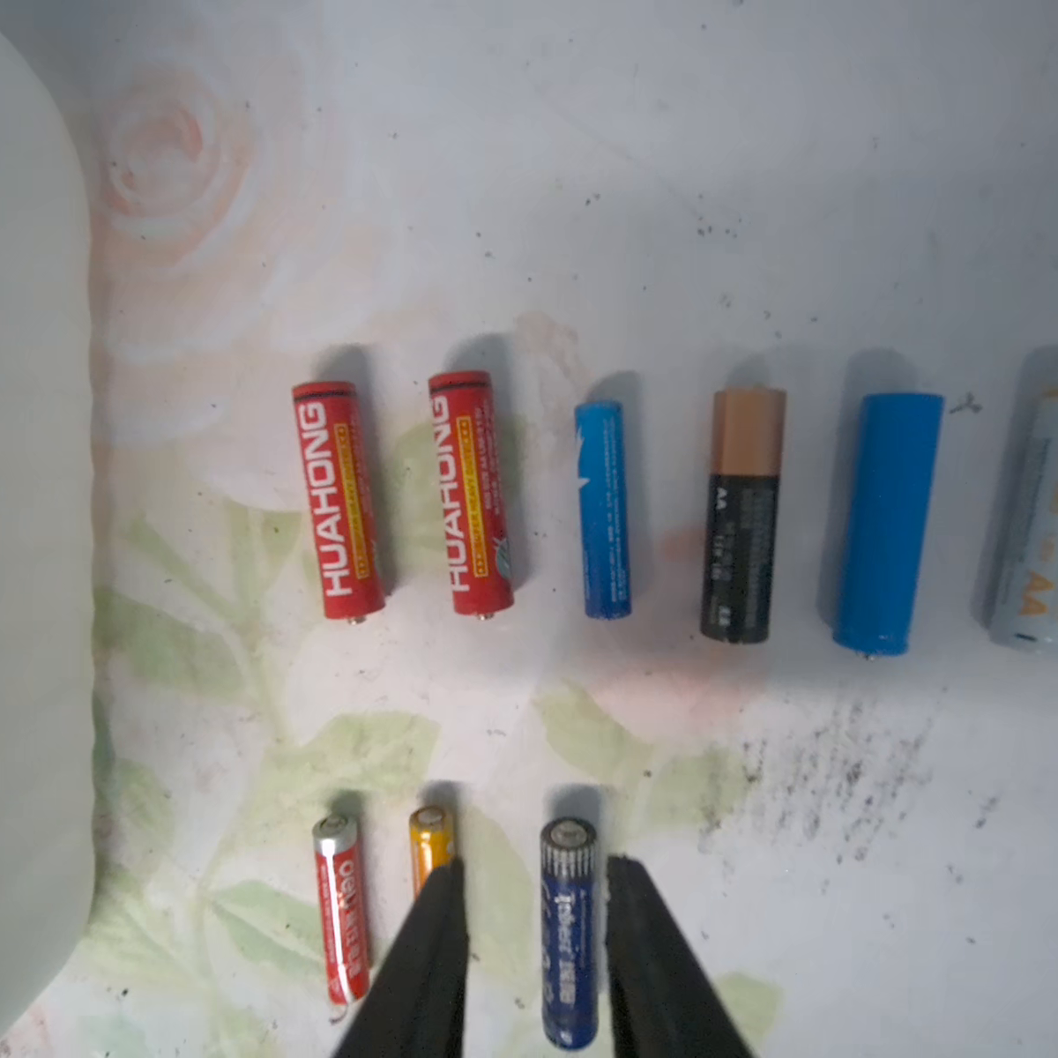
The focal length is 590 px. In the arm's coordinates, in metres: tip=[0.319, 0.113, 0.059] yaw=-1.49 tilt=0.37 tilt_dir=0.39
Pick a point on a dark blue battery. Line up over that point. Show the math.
Dark blue battery: at (568, 936)
Where the gripper would land: (542, 746)
Offset right in the image: about 0.007 m
Offset up in the image: about -0.039 m
Image right, in the arm's axes = (cos(yaw), sin(yaw)) = (cos(-1.49), sin(-1.49)) = (0.081, -0.997)
Image up, in the arm's axes = (-sin(yaw), cos(yaw)) = (0.997, 0.081)
Move = offset right * image right + offset up * image up = 0.007 * (0.081, -0.997) + (-0.039) * (0.997, 0.081) = (-0.038, -0.010) m
Target = tip + move = (0.319, 0.113) + (-0.038, -0.010) = (0.281, 0.103) m
Length of the move = sqrt((-0.038)^2 + (-0.010)^2) = 0.039 m
Lined up to begin with (within 0.02 m)? 0.039 >= 0.02, so no
